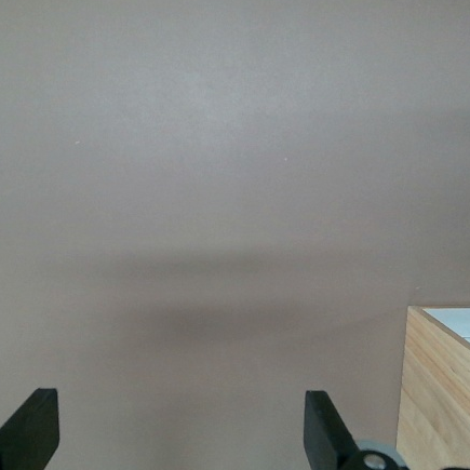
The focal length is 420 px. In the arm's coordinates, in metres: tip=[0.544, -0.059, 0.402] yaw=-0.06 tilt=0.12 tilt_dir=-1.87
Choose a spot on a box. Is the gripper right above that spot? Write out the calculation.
Box: pixel (460, 393)
Where the gripper would land: (210, 225)
Error right in the picture ≈ 0.274 m
Error up in the picture ≈ -0.167 m
Picture right, in the arm's axes = (cos(yaw), sin(yaw)) = (cos(-0.06), sin(-0.06)) = (0.998, -0.060)
Picture up, in the arm's axes = (-sin(yaw), cos(yaw)) = (0.060, 0.998)
Move = error right * picture right + error up * picture up = 0.274 * (0.998, -0.060) + (-0.167) * (0.060, 0.998) = (0.263, -0.183) m
Target = tip + move = (0.544, -0.059) + (0.263, -0.183) = (0.807, -0.242) m
Length of the move = sqrt(0.263^2 + (-0.183)^2) = 0.320 m
Lined up (within 0.02 m)? 0.320 >= 0.02, so no
